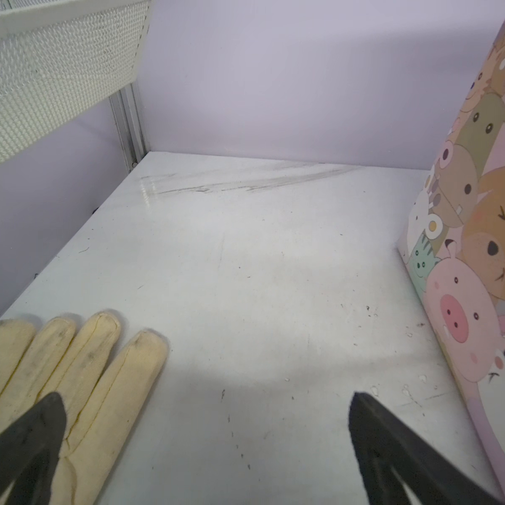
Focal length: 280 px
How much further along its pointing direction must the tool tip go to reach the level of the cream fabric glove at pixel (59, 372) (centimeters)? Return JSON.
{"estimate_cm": 8.1}
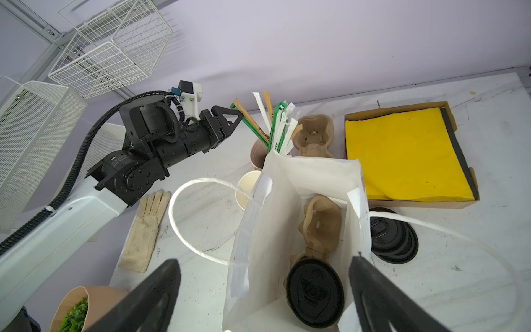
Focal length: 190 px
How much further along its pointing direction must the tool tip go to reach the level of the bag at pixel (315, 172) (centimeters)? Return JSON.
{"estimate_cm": 18.0}
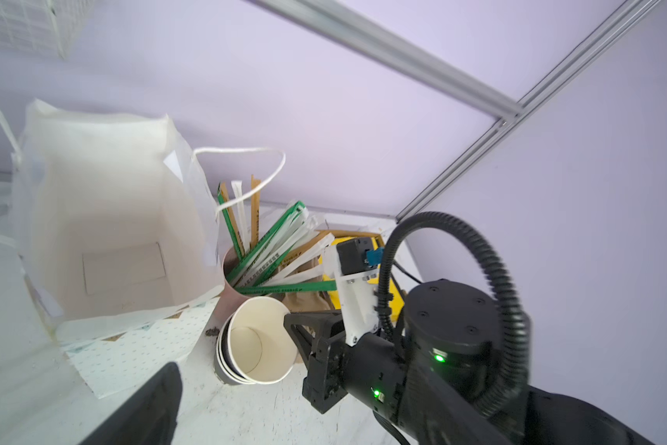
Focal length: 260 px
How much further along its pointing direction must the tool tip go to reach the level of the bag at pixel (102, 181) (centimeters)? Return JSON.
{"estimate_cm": 26.1}
